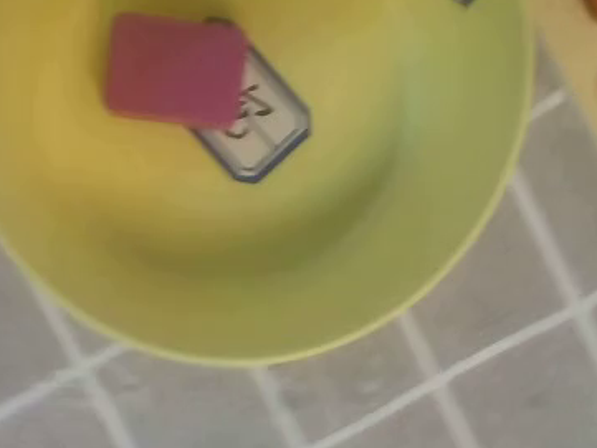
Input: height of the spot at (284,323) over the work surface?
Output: 3.0 cm
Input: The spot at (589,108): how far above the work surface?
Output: 0.0 cm
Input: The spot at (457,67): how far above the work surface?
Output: 2.5 cm
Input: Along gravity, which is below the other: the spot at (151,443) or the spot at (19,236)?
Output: the spot at (151,443)
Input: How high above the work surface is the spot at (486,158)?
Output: 3.9 cm
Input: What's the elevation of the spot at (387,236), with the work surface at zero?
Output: 2.1 cm
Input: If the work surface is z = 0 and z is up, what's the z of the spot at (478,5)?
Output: 3.5 cm
